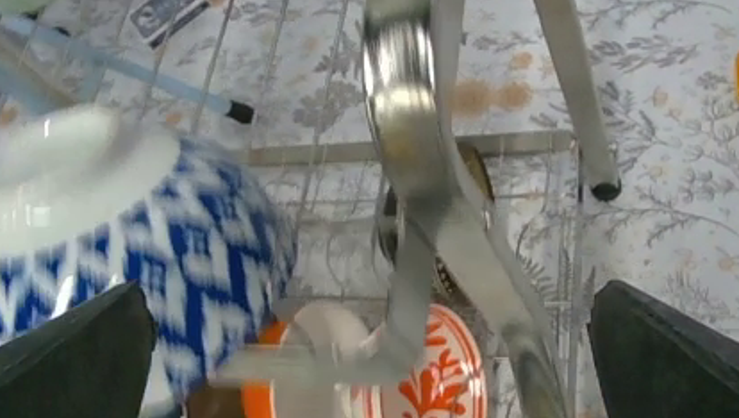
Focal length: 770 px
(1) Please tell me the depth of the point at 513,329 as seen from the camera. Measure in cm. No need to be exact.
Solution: 29 cm
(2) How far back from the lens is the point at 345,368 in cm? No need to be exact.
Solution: 22 cm
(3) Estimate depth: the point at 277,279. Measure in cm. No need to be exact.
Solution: 22 cm
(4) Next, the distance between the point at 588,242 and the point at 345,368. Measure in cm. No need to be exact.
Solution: 41 cm
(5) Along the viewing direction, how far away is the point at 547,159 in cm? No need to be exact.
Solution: 63 cm
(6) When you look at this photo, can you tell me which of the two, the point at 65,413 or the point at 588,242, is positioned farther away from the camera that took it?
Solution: the point at 588,242
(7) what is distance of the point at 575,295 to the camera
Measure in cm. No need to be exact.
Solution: 57 cm
